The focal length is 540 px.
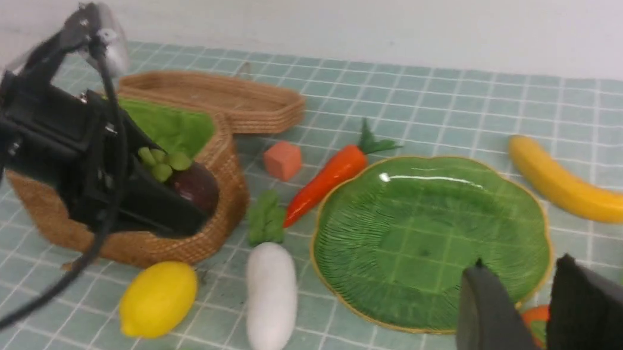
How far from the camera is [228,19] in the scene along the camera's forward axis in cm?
99.8

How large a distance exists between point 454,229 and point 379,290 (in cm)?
12.4

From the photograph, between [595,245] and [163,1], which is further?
[163,1]

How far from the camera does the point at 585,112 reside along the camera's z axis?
0.758 m

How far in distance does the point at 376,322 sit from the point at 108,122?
0.304 meters

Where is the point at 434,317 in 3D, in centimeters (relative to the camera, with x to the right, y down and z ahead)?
(12.2, 14.3, 53.9)

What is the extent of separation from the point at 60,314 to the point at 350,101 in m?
0.502

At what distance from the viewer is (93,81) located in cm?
100.9

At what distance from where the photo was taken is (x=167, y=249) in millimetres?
609

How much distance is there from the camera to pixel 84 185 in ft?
1.095

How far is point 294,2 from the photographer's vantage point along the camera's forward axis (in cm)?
92.0

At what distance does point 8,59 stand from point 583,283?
1.482 metres

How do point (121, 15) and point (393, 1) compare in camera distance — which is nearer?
point (393, 1)

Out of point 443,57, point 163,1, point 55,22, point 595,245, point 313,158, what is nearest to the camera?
point 595,245

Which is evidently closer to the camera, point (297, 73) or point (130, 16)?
point (297, 73)

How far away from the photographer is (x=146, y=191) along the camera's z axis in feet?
1.180

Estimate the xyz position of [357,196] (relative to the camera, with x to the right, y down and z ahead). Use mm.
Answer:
(55, 26, 651)

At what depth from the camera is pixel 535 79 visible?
2.729 ft

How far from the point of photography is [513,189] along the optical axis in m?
0.618

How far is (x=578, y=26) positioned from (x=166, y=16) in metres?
0.724

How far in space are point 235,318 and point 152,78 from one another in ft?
1.456

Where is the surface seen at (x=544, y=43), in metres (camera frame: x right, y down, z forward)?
(0.348, -0.197, 0.810)

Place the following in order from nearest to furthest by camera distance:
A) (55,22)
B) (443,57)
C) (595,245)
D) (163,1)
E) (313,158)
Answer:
(595,245)
(313,158)
(443,57)
(163,1)
(55,22)
